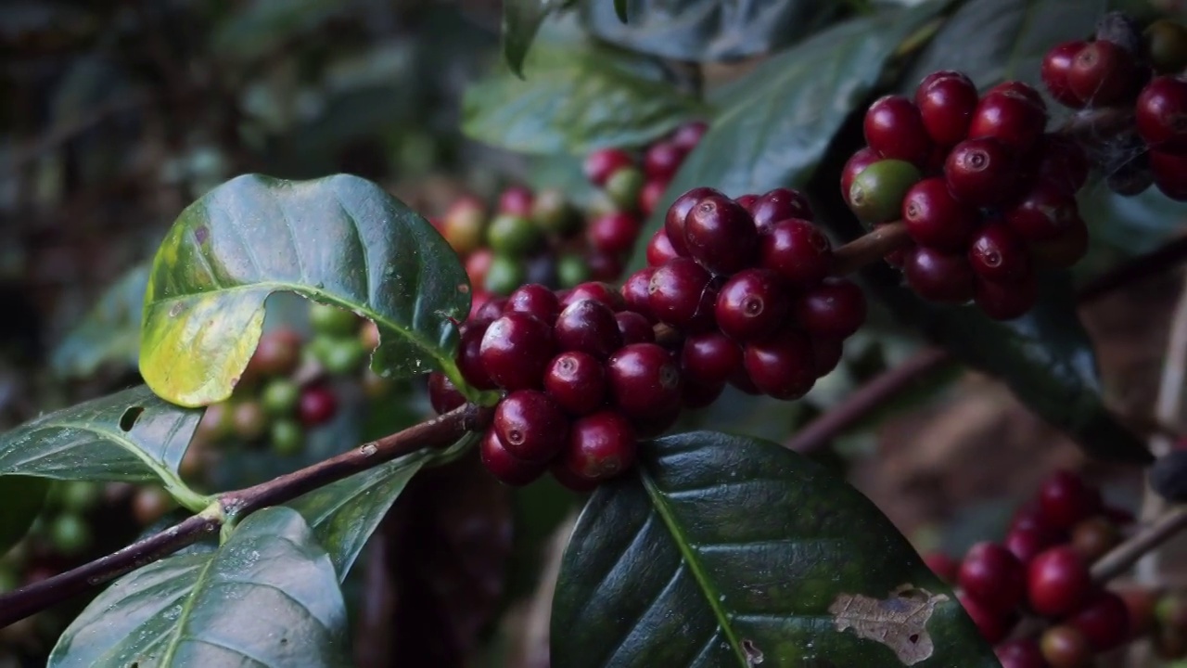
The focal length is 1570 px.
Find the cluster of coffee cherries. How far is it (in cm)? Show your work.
Position in the image: (970, 189)
Opposite edges: (882, 98), (1043, 265)
Apparent size = sqrt((1043 - 882)^2 + (265 - 98)^2) = 232 px
Actual size ≈ 4.3 cm
Distance from the camera = focal length * actual size / apparent size = 1570 * 4.3 / 232 = 29.1 cm
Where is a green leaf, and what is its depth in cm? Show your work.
Position in the image: (746, 571)
Opposite edges: (568, 545), (971, 621)
Apparent size = sqrt((971 - 568)^2 + (621 - 545)^2) = 410 px
Actual size ≈ 7.3 cm
Distance from the camera = focal length * actual size / apparent size = 1570 * 7.3 / 410 = 28.0 cm
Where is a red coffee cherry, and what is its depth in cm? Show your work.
Position in the image: (721, 235)
Opposite edges: (697, 202), (745, 267)
Apparent size = sqrt((745 - 697)^2 + (267 - 202)^2) = 81 px
Actual size ≈ 1.4 cm
Distance from the camera = focal length * actual size / apparent size = 1570 * 1.4 / 81 = 27.1 cm
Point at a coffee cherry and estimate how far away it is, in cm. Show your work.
Position in the image: (600, 446)
Opposite edges: (565, 466), (631, 427)
Apparent size = sqrt((631 - 565)^2 + (466 - 427)^2) = 77 px
Actual size ≈ 1.4 cm
Distance from the camera = focal length * actual size / apparent size = 1570 * 1.4 / 77 = 28.5 cm
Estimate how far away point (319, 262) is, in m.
0.294
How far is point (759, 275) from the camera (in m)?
0.277
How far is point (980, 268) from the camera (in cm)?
28.9
